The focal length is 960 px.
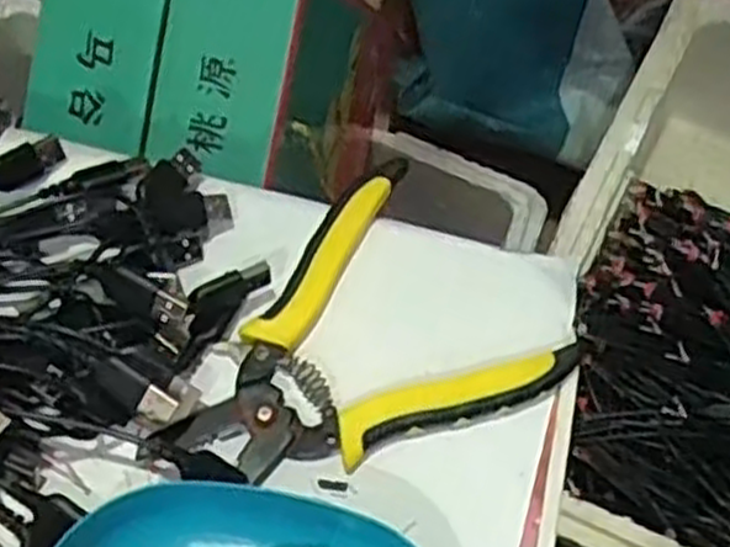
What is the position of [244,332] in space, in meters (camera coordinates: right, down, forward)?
(-0.048, 0.023, 0.380)

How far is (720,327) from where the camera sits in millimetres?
598

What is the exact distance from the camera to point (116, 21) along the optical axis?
572mm

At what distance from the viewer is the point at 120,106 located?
1.901 feet

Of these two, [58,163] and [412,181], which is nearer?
[58,163]

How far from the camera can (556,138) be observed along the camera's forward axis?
0.872 m

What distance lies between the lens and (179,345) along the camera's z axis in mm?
380

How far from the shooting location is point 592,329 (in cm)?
60.7

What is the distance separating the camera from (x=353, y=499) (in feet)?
1.184

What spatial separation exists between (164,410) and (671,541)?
1.195 feet

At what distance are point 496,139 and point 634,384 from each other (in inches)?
13.52

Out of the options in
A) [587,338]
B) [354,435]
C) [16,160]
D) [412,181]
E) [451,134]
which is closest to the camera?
[354,435]

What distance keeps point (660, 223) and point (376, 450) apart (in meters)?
0.396

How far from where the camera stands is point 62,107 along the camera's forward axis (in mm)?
584

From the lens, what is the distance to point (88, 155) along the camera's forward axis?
0.421 meters

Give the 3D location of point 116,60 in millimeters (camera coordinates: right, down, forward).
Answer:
(-149, -128, 577)

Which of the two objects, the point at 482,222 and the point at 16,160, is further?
the point at 482,222

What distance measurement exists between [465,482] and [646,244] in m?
0.368

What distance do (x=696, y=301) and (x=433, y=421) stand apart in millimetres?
300

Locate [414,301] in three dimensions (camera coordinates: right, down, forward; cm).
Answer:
(2.1, 1.1, 39.9)

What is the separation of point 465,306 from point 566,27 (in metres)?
0.559

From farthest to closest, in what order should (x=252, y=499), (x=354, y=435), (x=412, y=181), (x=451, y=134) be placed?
1. (x=451, y=134)
2. (x=412, y=181)
3. (x=354, y=435)
4. (x=252, y=499)

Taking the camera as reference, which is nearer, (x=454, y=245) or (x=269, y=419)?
(x=269, y=419)
